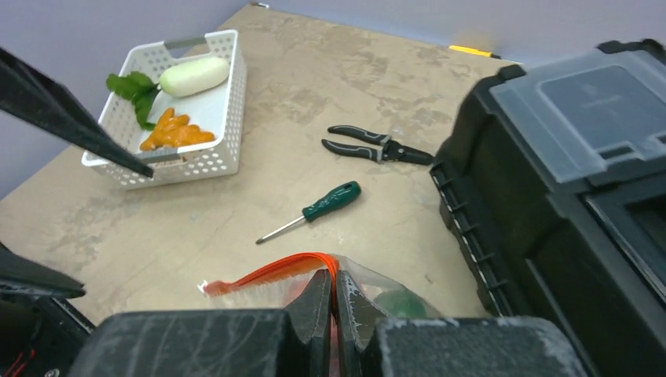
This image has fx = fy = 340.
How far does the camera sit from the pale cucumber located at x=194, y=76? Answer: 63.1 cm.
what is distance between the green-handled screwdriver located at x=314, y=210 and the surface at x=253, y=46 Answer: 46.9 cm.
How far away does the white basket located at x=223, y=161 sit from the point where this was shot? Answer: 50.8 cm.
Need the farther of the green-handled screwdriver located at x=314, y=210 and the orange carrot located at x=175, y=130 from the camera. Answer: The orange carrot.
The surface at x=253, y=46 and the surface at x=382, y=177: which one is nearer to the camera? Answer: The surface at x=382, y=177.
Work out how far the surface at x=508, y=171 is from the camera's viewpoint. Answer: 26.5 cm.
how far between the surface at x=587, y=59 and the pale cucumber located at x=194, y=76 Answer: 60.1 cm.
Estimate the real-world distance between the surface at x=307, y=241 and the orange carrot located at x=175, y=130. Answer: 31.6 cm.
